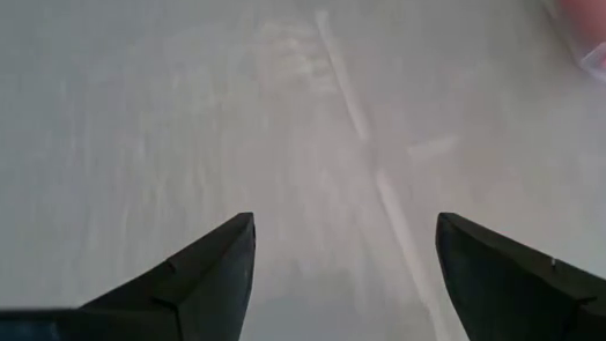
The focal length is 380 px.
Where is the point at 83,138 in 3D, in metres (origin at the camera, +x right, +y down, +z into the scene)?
(-0.134, -0.020, 0.231)

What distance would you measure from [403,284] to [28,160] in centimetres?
23.1

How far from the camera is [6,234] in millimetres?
214

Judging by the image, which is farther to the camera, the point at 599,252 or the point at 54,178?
the point at 54,178

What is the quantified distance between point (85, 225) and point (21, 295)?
47 mm

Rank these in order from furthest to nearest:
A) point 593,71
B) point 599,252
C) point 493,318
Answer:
point 593,71
point 599,252
point 493,318

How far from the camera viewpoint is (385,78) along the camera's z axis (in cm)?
23.4

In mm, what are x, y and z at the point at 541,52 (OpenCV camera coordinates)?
(153, -75, 234)

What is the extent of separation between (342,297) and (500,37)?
0.192 m

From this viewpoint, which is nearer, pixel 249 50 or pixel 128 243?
pixel 128 243

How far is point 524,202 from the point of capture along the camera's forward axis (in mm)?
204

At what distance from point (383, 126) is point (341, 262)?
8.4 cm

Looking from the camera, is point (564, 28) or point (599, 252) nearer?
point (599, 252)

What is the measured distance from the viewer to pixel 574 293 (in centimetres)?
6.0

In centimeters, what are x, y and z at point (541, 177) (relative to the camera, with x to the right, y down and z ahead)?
(13.5, 0.4, 20.8)

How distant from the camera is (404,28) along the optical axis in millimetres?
246

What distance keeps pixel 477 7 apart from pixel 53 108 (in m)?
0.285

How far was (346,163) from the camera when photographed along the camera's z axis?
21.7 cm

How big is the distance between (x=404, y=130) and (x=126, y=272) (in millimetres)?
175

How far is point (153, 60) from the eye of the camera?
9.74 inches

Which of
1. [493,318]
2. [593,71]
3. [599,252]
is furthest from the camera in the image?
[593,71]

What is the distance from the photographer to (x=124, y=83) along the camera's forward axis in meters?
0.243

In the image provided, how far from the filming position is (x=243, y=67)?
0.242m
